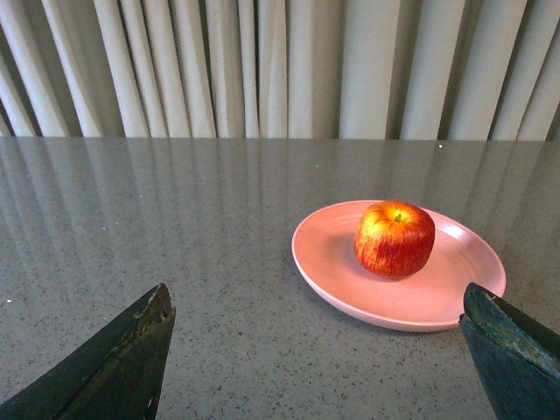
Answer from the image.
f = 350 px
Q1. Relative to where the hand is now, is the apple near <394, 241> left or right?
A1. right

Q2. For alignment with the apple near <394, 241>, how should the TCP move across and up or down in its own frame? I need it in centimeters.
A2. right by 8.8, down by 9.6

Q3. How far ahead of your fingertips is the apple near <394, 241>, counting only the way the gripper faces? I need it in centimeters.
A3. 16.6

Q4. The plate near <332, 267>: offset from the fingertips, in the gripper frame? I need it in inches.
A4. right by 1.7, down by 5.8, forward by 7.7

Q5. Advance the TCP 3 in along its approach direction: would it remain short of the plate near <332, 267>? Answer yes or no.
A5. Yes

